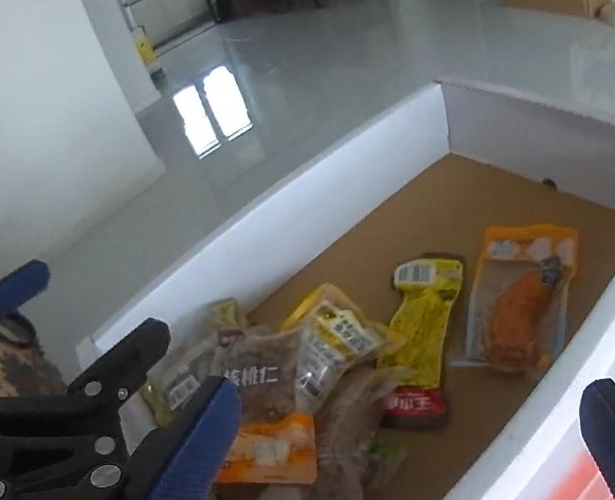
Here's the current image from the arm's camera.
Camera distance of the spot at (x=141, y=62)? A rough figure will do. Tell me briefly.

Looks like 2.9 metres.

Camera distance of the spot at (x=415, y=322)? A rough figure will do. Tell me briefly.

Looks like 0.4 metres.

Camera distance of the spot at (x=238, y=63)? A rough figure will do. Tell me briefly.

Looks like 3.2 metres.

